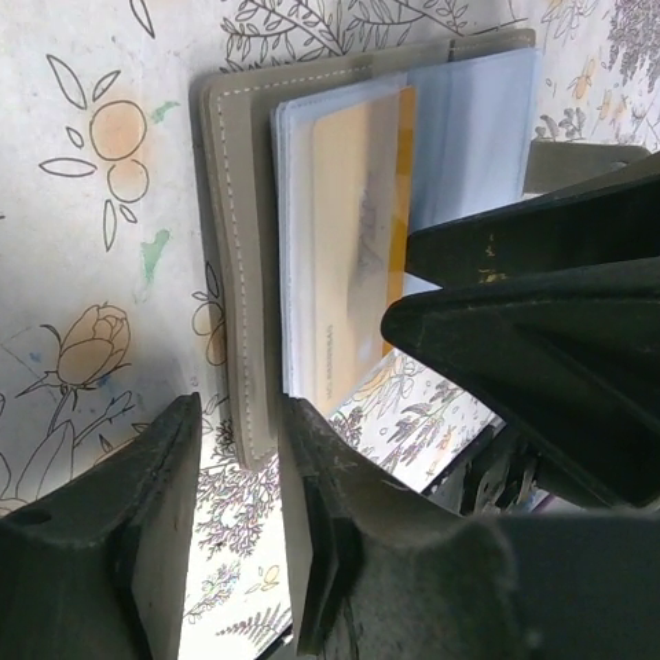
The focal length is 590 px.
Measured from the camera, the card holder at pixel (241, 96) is 0.127 m away.
